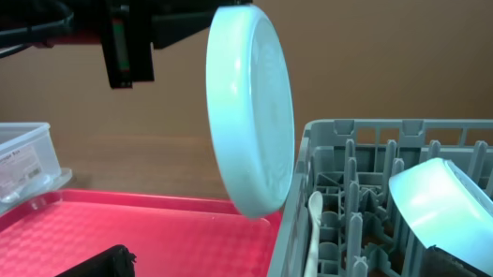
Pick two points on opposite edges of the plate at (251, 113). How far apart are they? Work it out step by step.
Real span ≈ 14.9 cm
Opposite edges: (241, 6), (260, 216)
Span in pixels = √((260 − 241)² + (216 − 6)²) = 211 px
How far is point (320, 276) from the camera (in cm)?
30.5
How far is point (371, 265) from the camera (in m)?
0.30
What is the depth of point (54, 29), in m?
0.17
